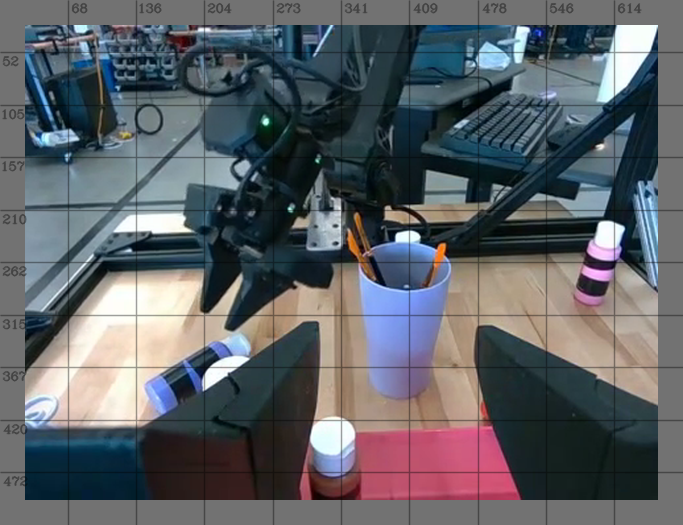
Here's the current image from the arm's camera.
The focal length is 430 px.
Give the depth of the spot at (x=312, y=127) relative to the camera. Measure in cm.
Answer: Approx. 41.4 cm.
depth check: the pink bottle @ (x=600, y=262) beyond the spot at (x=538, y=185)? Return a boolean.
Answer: False
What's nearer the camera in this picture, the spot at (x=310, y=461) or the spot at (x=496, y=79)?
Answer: The spot at (x=310, y=461).
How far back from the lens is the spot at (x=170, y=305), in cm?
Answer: Approx. 53.1 cm.
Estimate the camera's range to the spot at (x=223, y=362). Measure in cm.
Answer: Approx. 21.7 cm.
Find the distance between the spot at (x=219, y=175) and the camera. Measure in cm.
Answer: Approx. 324.5 cm.
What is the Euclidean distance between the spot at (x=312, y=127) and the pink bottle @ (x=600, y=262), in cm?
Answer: Approx. 35.2 cm.
